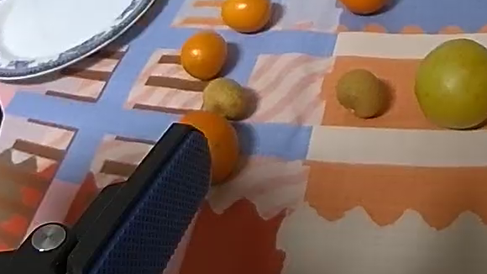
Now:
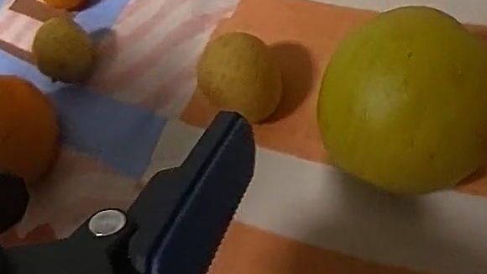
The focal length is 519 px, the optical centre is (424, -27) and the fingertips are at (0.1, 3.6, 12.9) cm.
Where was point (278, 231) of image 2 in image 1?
[401, 164]
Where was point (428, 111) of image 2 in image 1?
[479, 81]
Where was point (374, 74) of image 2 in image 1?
[448, 68]
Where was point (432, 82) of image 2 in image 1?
[477, 67]
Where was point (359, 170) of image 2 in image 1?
[446, 116]
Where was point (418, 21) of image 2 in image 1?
[460, 44]
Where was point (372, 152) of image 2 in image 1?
[453, 103]
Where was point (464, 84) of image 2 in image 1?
out of view
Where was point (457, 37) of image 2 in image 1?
[478, 49]
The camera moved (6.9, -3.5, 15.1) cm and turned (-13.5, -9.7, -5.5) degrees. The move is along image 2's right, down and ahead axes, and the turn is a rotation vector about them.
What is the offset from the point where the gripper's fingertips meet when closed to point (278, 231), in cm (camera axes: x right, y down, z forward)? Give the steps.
Match in image 1: (401, 164)
Lens distortion: noticeable, but triangulation still works here
With the camera's turn undone = (401, 164) rotated by (13.5, 9.7, 5.5) degrees = (477, 36)
Parallax in x = 477 - 278 = 199 px
Pixels from centre = 477 - 424 = 53 px
Depth = (focal length · move right - pixels from centre · move ahead) / parallax = (519 · 6.9 - 53 · 15.1) / 199 = (3581.1 - 800.3) / 199 = 2780.8 / 199 = 14.0 cm
Right of the camera ≈ -4.4 cm
Down from the camera ≈ 7.9 cm
From the fingertips = (right, down, depth) - fingertips = (-4.4, 7.9, 14.0) - (0.1, 3.6, 12.9) = (-4.5, 4.3, 1.1) cm
Would the fingertips close on that exact spot? no
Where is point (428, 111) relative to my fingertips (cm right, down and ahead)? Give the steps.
Match in image 1: (479, 81)
Lens distortion: small
With the camera's turn undone = (479, 81) rotated by (13.5, 9.7, 5.5) degrees = (563, -32)
Parallax in y = -32 - 111 = -143 px
Pixels from centre = -32 - (-27) = -5 px
Depth = (focal length · move down - pixels from centre · move ahead) / parallax = (519 · (-3.5) - (-5) · 15.1) / (-143) = (-1816.5 - (-75.5)) / (-143) = -1741 / (-143) = 12.2 cm
Right of the camera = (x - centre x) · depth / focal length = (428 - 424) · 12.2 / 519 = 0.1 cm
Down from the camera = (y - centre y) · depth / focal length = (111 - (-27)) · 12.2 / 519 = 3.2 cm
From the fingertips = (right, down, depth) - fingertips = (0.1, 3.2, 12.2) - (0.1, 3.6, 12.9) = (0.0, -0.4, -0.7) cm
Would the fingertips close on that exact spot? yes
